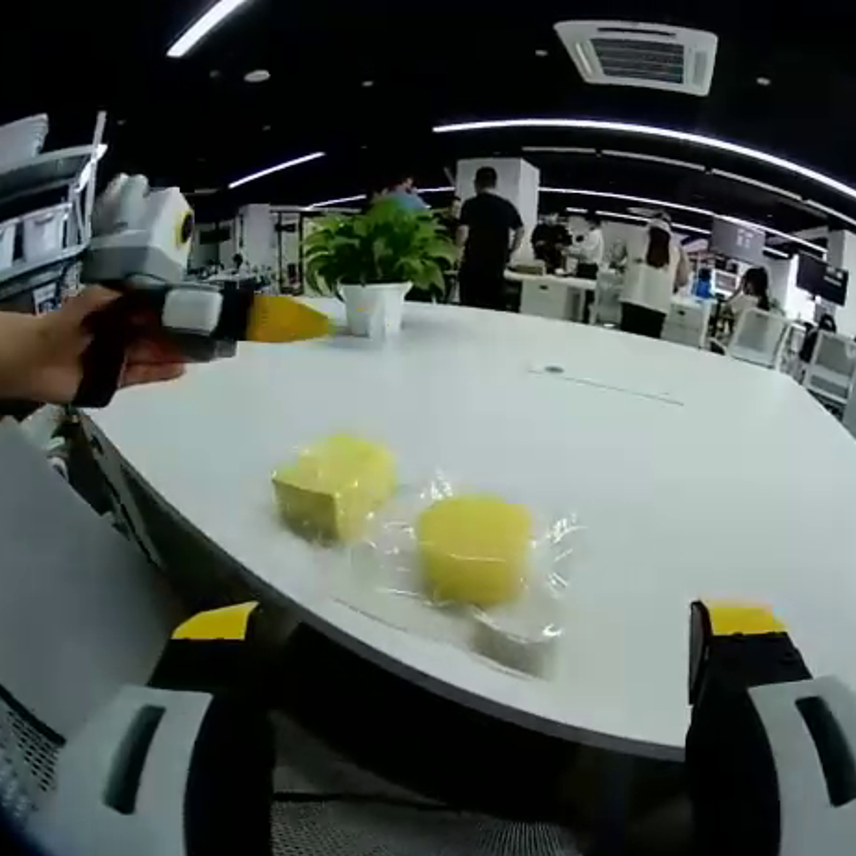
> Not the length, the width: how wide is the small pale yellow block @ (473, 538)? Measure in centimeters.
Just about 7 centimeters.
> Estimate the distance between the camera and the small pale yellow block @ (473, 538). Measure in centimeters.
About 25 centimeters from the camera.
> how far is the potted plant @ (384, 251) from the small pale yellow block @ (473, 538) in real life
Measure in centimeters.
It comes to 71 centimeters.
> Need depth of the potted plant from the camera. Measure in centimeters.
75 centimeters from the camera.
